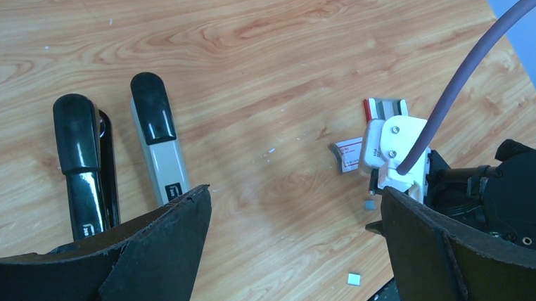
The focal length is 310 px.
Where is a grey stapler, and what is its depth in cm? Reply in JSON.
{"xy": [160, 143], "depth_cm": 26.5}
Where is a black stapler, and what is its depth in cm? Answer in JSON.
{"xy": [81, 167], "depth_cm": 23.3}
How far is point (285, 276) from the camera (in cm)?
33.0
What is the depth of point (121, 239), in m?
0.08
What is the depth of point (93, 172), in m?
0.24
